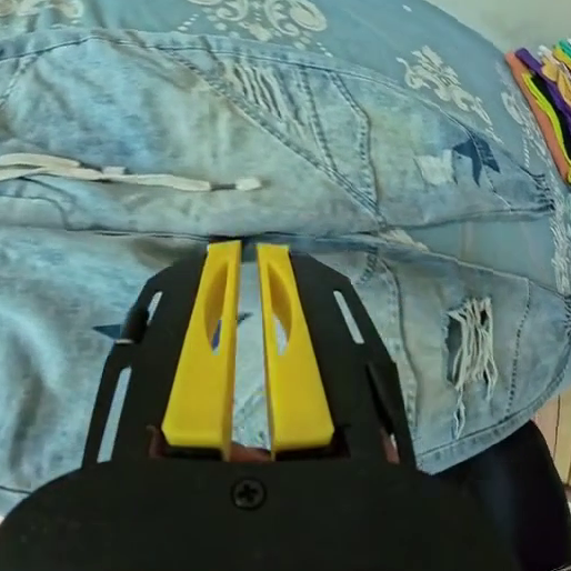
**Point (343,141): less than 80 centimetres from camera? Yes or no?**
yes

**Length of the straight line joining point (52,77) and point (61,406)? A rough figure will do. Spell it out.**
thirty-five centimetres

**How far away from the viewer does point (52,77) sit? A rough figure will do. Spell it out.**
twenty-four centimetres

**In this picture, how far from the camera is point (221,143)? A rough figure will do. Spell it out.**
thirty-one centimetres

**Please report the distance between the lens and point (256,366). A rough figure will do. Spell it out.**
twenty-eight centimetres

